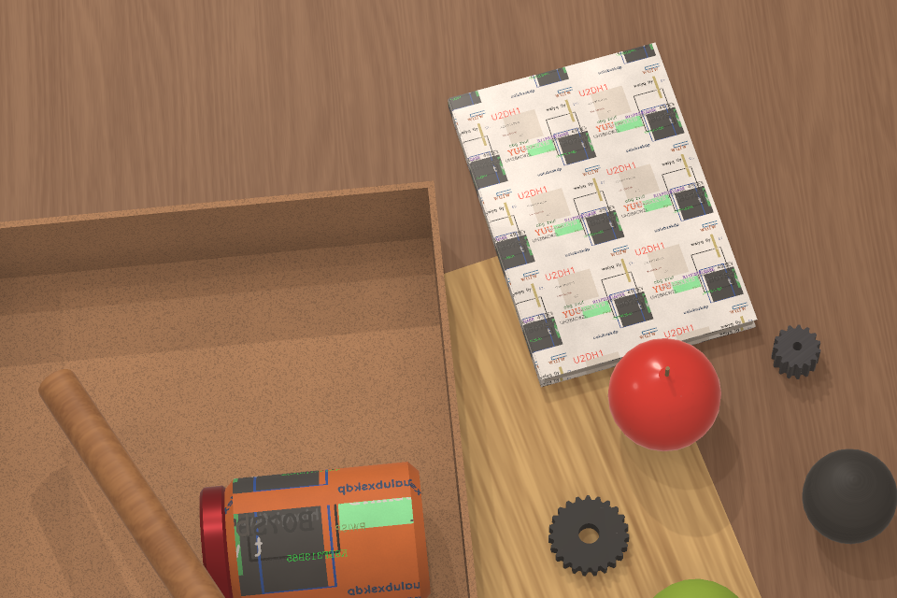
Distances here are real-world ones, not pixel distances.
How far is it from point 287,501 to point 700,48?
17.23 inches

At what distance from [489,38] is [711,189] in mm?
180

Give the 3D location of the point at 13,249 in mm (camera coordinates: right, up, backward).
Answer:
(-270, 30, -1793)

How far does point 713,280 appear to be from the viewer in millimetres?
1808

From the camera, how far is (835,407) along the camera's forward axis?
1.785 m

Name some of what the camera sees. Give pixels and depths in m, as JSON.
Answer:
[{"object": "gear", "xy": [581, 550], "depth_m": 1.741}]

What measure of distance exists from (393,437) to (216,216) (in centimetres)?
17.5

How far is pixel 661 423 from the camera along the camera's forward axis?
1727mm

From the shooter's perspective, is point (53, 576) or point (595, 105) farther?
point (595, 105)

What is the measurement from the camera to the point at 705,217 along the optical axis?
1.826 metres

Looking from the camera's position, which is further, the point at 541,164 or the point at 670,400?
the point at 541,164

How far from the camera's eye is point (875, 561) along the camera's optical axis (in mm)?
1744

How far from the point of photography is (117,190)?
185.7 centimetres

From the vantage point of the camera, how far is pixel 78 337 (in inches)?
71.31

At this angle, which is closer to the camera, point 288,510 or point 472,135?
point 288,510

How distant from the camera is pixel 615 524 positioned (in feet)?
5.732

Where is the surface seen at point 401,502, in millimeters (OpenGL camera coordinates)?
(-27, -118, -1673)
